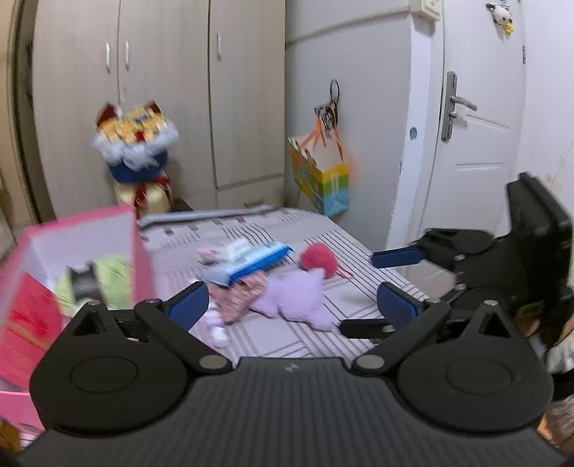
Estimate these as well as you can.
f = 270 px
Operator: What depth does the camera see point column 491, row 269 at? Report lengths in millimeters. A rough figure will do. Reply in plain English.
Robot: About 168 mm from the camera.
Operator: Which object lies further away from the lens, point column 87, row 270 or point column 69, row 124? Reply in plain English.
Robot: Point column 69, row 124 lies farther out.
Operator: what is distance of point column 225, row 143 to the camera
Report lengths in millimeters. A rough figure will do. Reply in plain English.
Robot: The camera is 1060 mm from point column 225, row 143.
Operator: i need the depth for point column 274, row 194
Report lengths in millimeters. A rough figure will do. Reply in plain English.
Robot: About 1314 mm from the camera.
Operator: the depth at point column 95, row 39? Report lengths in millimeters. A rough figure will do. Reply in plain English.
Robot: Maybe 578 mm.
Operator: Range to point column 489, row 352? Report lengths in millimeters. A rough figure will do. Reply in plain English.
Robot: The depth is 52 mm.
Operator: How far does point column 87, row 270 sit from point column 274, row 194? Report lengths in millimeters. A rough figure will do. Reply in plain English.
Robot: I'd say 1081 mm.
Operator: Can you estimate how far point column 489, row 352 is from point column 95, row 39? Report lengths in millimeters. A rough figure will do. Reply in plain English.
Robot: Best guess: 1128 mm.
